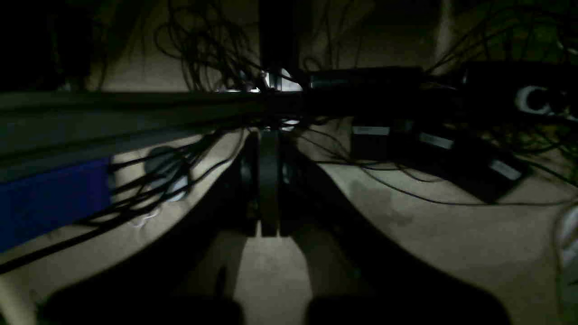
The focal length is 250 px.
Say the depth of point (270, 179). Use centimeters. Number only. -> 9.0
